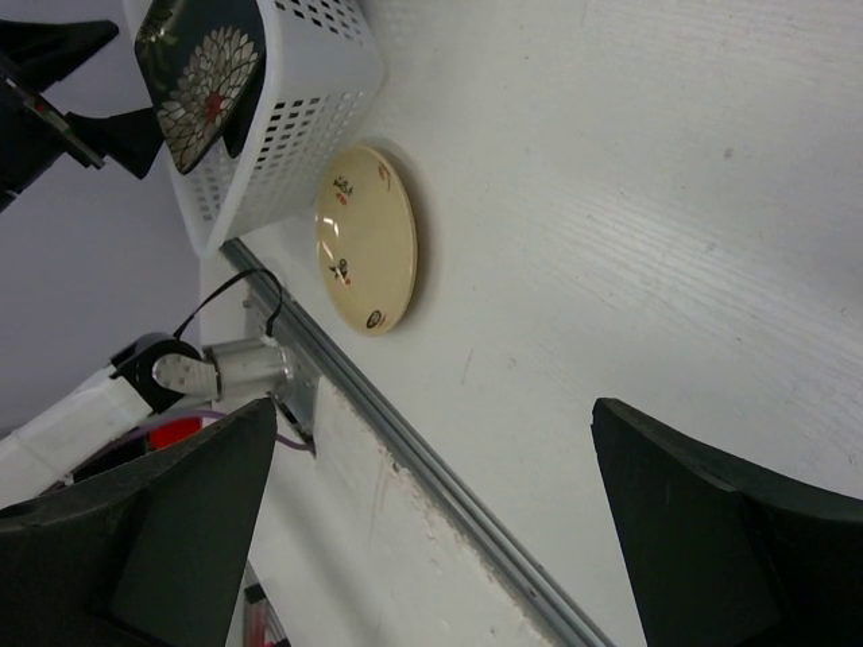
How close are the fingertips to the yellow plate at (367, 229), distance-wise, in centimeters? 31.0 cm
what's the side-to-side gap from the fingers to the metal rail
(Unit: centimeters) 7.1 cm to the right
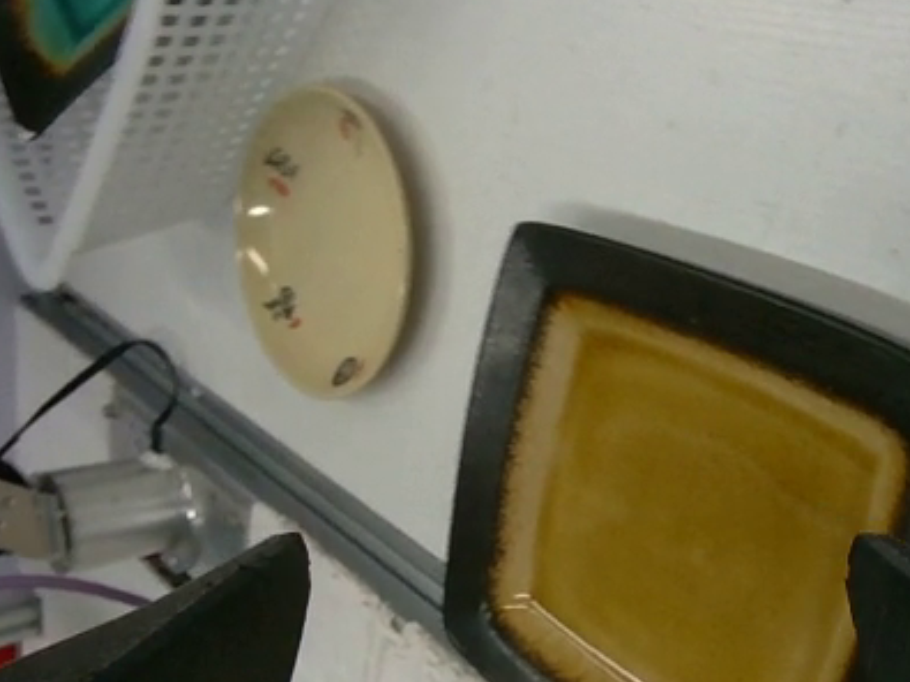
How close are the fingertips to the amber square plate at (683, 443), distance-wise, in centimeters? 17.6 cm
what's the side-to-side gap from the fingers to the yellow plate at (321, 201)
(Unit: centimeters) 12.8 cm to the left
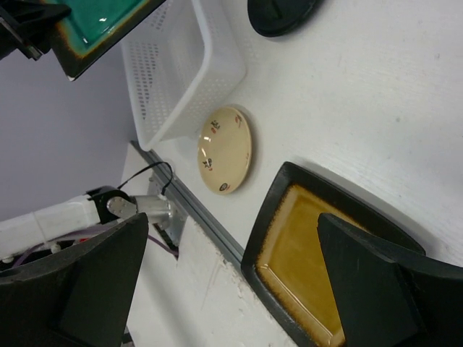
How close are the fingertips to the teal plate at (97, 24), distance-wise, in centimeters? 42.5 cm
what's the side-to-side gap from the fingers to the yellow plate at (224, 144)
(Unit: centimeters) 1.4 cm to the left
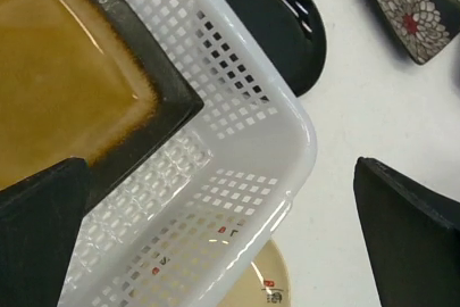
How close are the fingertips to the black round plate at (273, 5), distance-wise, in centimeters? 35.6 cm
